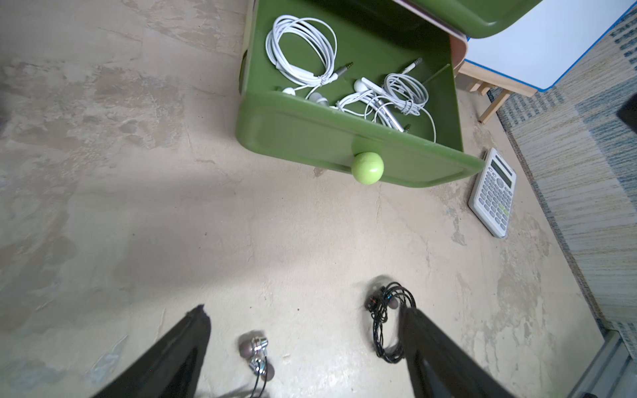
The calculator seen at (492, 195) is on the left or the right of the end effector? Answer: Right
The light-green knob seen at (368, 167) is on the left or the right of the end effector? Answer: Right
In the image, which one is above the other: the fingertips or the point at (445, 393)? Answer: The fingertips
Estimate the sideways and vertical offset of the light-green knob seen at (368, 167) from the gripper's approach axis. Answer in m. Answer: 0.042 m to the right, 0.032 m up
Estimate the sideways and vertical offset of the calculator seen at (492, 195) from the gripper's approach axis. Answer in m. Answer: 0.321 m to the right, 0.090 m down
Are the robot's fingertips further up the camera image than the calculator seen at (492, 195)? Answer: No
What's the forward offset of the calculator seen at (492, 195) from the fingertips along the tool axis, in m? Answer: 0.282 m
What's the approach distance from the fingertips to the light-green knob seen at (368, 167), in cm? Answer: 8.7 cm
